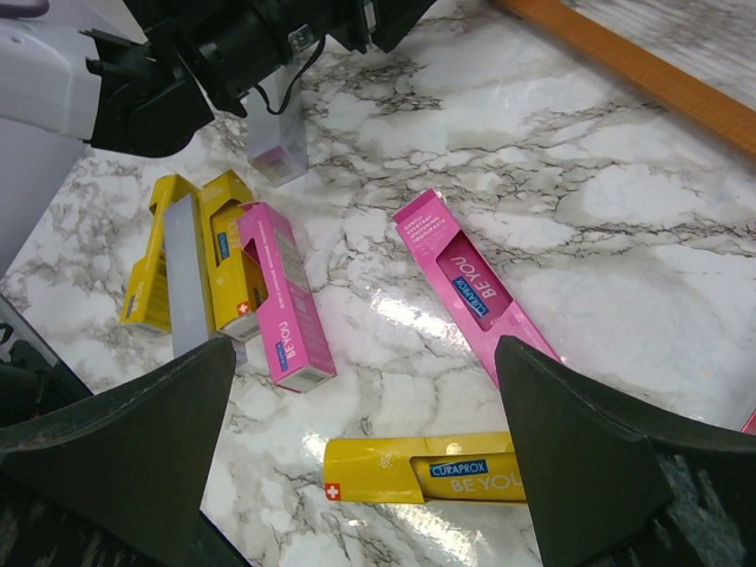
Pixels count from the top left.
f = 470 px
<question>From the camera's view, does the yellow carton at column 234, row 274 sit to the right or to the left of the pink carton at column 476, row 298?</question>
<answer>Left</answer>
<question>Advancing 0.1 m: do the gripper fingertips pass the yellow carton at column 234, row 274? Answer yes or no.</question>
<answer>No</answer>
